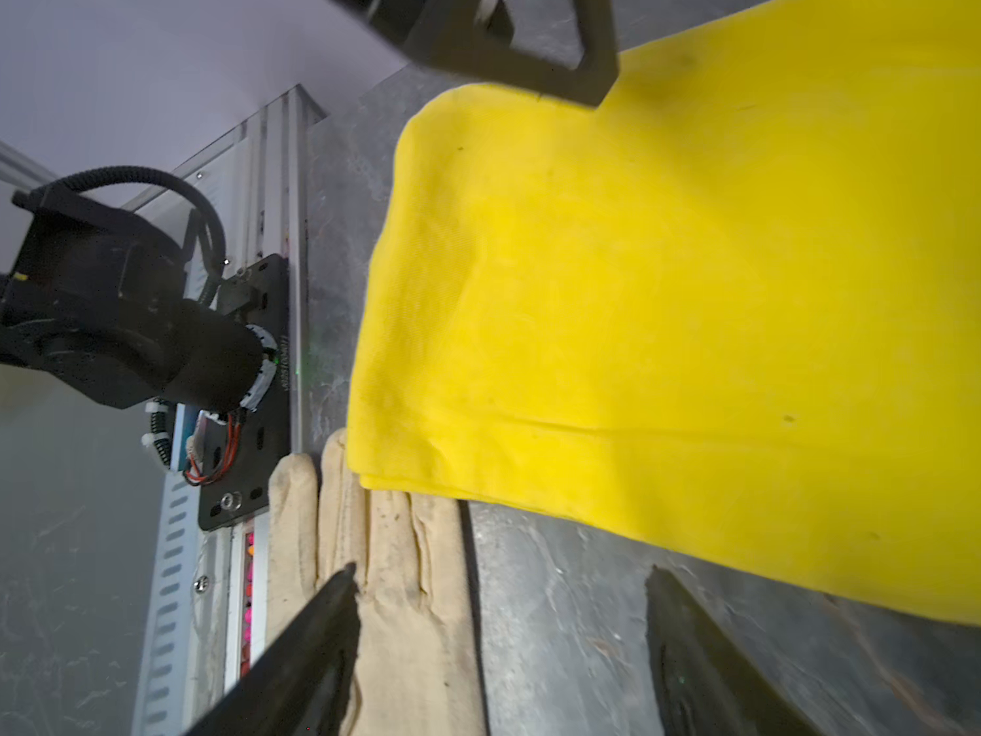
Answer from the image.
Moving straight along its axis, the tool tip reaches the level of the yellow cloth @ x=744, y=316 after 0.11 m.
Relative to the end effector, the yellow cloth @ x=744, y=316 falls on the right.
